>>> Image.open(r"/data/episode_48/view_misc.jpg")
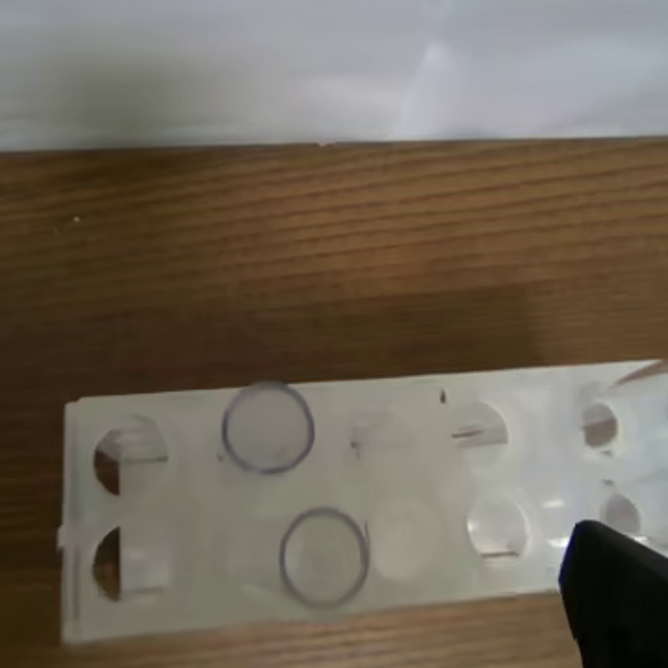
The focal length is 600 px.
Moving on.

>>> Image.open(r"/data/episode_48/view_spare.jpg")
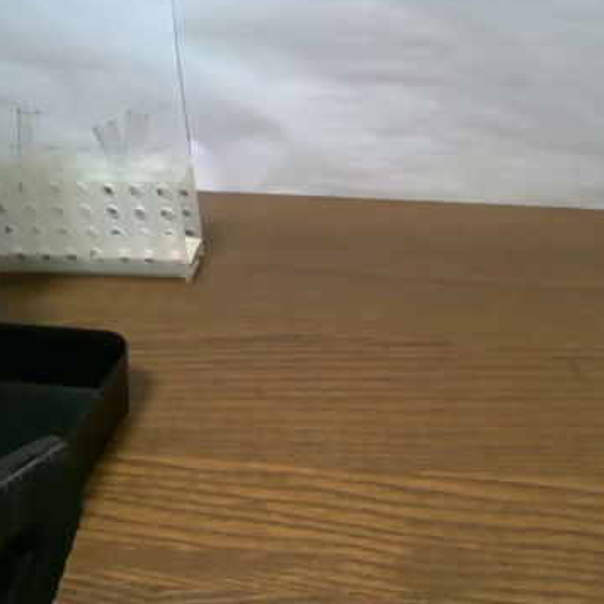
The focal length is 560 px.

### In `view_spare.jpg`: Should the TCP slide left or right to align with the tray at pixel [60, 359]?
Left

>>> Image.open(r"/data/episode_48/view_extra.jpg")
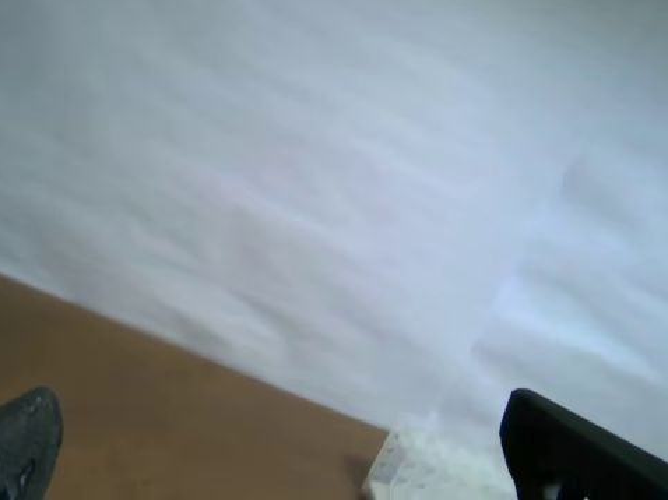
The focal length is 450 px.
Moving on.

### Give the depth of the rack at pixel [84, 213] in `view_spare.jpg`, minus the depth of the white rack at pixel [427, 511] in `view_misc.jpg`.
30.2 cm

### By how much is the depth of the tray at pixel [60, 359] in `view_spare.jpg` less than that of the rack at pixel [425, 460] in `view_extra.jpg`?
11.8 cm

